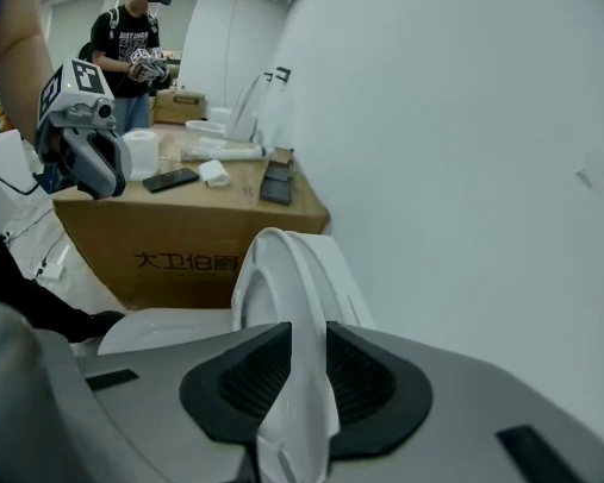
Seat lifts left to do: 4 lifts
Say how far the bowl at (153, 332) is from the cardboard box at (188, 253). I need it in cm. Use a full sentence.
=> A string stretched from the bowl at (153, 332) to the cardboard box at (188, 253) would measure 26.2 centimetres.
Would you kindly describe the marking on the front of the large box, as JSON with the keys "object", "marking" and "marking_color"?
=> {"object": "large cardboard box", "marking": "printed Chinese characters", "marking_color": "dark"}
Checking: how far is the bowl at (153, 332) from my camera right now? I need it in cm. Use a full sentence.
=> The camera is separated from the bowl at (153, 332) by 40.7 centimetres.
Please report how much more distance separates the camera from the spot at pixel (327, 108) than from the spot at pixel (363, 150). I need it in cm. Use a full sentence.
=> With the spot at pixel (363, 150) set to zero depth, the spot at pixel (327, 108) sits at 18.2 centimetres.
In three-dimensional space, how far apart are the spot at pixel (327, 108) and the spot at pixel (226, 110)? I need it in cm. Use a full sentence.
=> distance from the spot at pixel (327, 108) to the spot at pixel (226, 110) is roughly 268.2 centimetres
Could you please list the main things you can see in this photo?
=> I can see a gripper, a white toilet-like fixture, cardboard boxes, a white roll, a dark phone-like object, a handheld device and a person in the background.
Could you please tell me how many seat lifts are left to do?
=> 4 lifts
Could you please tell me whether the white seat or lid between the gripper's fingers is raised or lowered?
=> It is raised.
